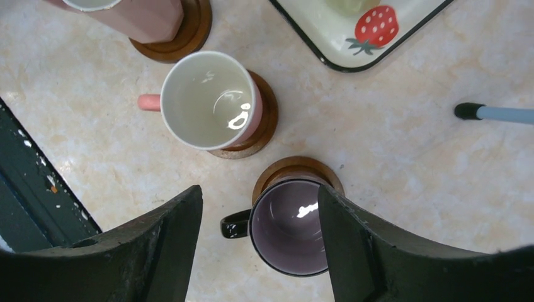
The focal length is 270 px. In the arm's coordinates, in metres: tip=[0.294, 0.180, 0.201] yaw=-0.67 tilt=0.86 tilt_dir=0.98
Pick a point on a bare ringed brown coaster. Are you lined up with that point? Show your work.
Bare ringed brown coaster: pixel (295, 163)
Going straight down, the gripper lands at: (275, 168)
Offset right in the picture: about 0.024 m
Offset up in the picture: about 0.005 m
Picture right, in the arm's axes = (cos(yaw), sin(yaw)) = (cos(-0.67), sin(-0.67)) = (0.784, -0.621)
Picture up, in the arm's axes = (-sin(yaw), cos(yaw)) = (0.621, 0.784)
Move = offset right * picture right + offset up * picture up = 0.024 * (0.784, -0.621) + 0.005 * (0.621, 0.784) = (0.022, -0.011) m
Target = tip + move = (0.294, 0.180) + (0.022, -0.011) = (0.316, 0.169) m
Distance to move = sqrt(0.022^2 + (-0.011)^2) = 0.025 m
Lined up (within 0.02 m)? 0.025 >= 0.02, so no
